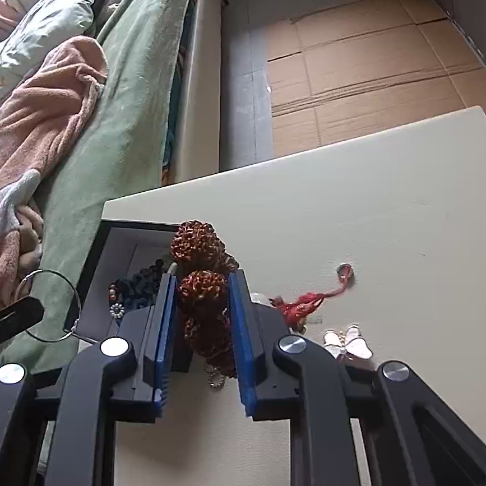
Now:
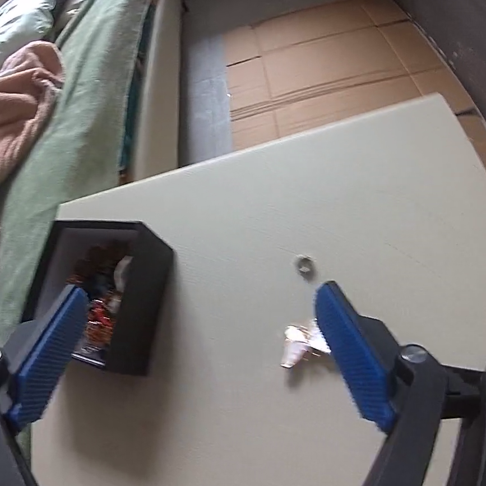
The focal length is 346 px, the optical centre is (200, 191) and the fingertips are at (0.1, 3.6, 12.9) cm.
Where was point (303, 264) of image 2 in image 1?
[344, 272]
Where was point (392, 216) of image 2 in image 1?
[427, 226]
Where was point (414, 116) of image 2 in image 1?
[448, 126]
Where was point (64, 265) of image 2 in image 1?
[111, 263]
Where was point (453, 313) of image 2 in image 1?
[479, 324]
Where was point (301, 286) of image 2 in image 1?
[339, 293]
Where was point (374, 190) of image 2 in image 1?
[412, 200]
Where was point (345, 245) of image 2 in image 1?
[380, 253]
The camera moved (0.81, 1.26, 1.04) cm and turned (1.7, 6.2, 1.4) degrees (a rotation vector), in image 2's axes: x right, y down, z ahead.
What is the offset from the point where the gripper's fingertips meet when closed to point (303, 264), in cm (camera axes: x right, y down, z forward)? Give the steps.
Same point in image 1: (344, 272)
Lens distortion: too large to triangulate
Depth ≈ 25.2 cm
Right of the camera ≈ 7.8 cm
Down from the camera ≈ 5.6 cm
Offset = (right, down, depth) − fingertips = (7.8, 5.6, 25.2) − (0.1, 3.6, 12.9) = (7.7, 2.0, 12.3) cm
Is that point where the fingertips would close? no
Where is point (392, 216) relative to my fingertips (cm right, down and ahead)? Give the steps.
Same point in image 1: (427, 226)
Lens distortion: too large to triangulate
Depth ≈ 23.8 cm
Right of the camera ≈ 14.8 cm
Down from the camera ≈ 1.9 cm
Offset = (right, down, depth) − fingertips = (14.8, 1.9, 23.8) − (0.1, 3.6, 12.9) = (14.7, -1.7, 10.9) cm
Is that point where the fingertips would close? no
